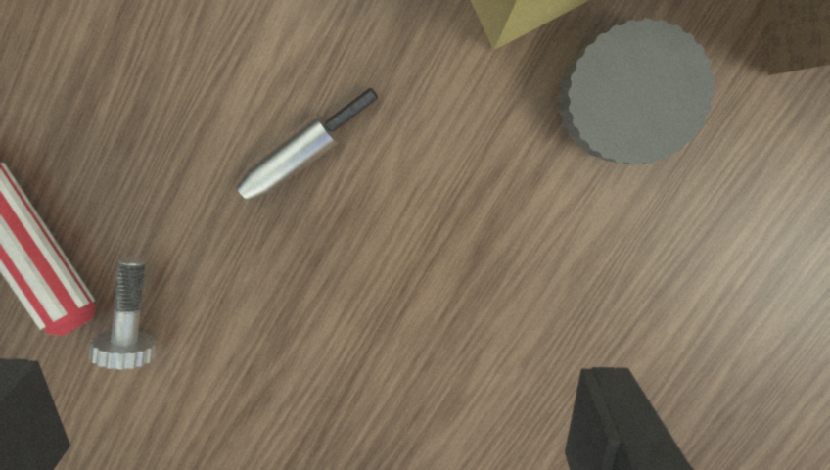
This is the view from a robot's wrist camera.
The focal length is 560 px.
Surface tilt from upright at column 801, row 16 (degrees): 0
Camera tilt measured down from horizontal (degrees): 79
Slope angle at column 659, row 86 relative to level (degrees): 0
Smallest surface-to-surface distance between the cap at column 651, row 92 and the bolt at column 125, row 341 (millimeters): 137
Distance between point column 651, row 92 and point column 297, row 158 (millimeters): 101
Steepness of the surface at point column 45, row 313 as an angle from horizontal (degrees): 9
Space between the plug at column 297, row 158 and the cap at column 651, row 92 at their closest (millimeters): 54
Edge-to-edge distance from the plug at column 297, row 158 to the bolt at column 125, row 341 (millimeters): 40
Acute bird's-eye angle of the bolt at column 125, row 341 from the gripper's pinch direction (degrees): 80
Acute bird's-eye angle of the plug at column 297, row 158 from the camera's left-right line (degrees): 36
